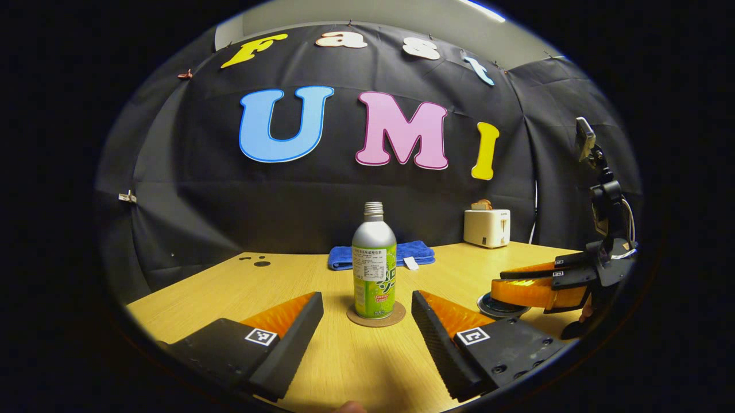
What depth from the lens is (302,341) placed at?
0.080 metres

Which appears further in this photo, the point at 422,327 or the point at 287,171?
the point at 287,171

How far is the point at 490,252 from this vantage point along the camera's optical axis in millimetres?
543

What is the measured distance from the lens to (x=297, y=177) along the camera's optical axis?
56.5 cm

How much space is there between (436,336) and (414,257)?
467 mm

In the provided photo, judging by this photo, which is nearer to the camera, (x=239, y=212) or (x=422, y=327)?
(x=422, y=327)

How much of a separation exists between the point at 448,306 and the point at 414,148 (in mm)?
614

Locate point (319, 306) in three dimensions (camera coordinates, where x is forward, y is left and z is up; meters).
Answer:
(0.128, 0.039, -0.089)

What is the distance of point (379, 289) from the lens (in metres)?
0.241

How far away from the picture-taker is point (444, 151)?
0.629m

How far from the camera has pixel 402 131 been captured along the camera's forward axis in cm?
58.8

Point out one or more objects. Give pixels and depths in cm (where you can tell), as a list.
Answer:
- dark lid (498, 307)
- green label (374, 264): 23.8 cm
- round brown coaster (376, 322): 23.7 cm

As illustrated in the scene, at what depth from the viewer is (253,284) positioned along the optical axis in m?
0.349

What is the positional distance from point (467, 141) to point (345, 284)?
74.7cm

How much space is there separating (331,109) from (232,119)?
15.81 inches

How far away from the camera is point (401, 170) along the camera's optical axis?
61.9 cm

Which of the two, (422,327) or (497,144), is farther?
(497,144)

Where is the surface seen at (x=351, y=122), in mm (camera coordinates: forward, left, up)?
(555, 54, 340)
